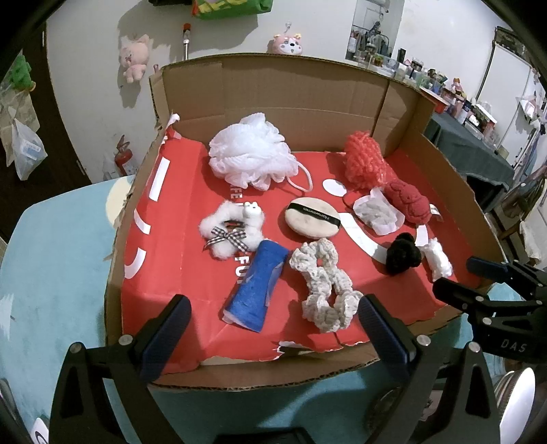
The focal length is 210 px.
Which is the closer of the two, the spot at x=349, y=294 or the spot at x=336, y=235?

the spot at x=349, y=294

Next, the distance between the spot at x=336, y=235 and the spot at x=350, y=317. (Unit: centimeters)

9.2 centimeters

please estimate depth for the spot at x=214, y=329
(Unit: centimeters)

14.1 centimeters

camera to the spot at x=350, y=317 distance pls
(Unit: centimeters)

12.6 centimeters

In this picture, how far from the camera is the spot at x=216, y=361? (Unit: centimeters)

12.4 centimeters

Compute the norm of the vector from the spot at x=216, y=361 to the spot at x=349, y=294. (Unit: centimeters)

10.4 centimeters

